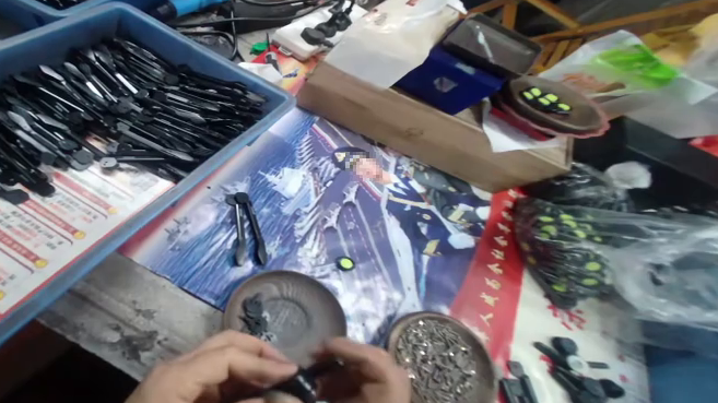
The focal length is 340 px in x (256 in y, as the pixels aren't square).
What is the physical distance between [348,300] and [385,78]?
1.093 feet

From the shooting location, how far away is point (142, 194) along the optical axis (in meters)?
0.314

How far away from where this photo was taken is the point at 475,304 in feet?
1.607

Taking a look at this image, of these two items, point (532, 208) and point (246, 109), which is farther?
point (532, 208)

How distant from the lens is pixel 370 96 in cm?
46.9

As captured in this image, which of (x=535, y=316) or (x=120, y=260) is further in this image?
(x=535, y=316)

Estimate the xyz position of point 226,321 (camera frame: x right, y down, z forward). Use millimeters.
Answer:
(-115, 146, 306)

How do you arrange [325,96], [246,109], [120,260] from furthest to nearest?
[325,96] → [246,109] → [120,260]

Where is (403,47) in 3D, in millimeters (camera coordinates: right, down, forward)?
(44, -212, 391)

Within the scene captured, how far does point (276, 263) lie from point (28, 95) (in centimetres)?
36.3

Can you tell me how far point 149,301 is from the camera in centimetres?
28.1

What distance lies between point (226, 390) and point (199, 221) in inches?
7.71

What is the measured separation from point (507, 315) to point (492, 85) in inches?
13.45

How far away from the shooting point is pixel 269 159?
1.400 ft

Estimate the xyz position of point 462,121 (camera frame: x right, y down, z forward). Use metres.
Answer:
(0.115, -0.130, 0.492)

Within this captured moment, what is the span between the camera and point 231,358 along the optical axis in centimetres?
19.5

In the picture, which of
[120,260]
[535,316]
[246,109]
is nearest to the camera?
[120,260]

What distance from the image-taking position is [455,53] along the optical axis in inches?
16.98

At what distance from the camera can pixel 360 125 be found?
0.526m

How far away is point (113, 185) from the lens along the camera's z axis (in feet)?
0.984

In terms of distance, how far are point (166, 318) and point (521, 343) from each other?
39.4 cm

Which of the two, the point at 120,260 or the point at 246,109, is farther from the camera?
the point at 246,109

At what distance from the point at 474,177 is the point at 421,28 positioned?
0.926ft
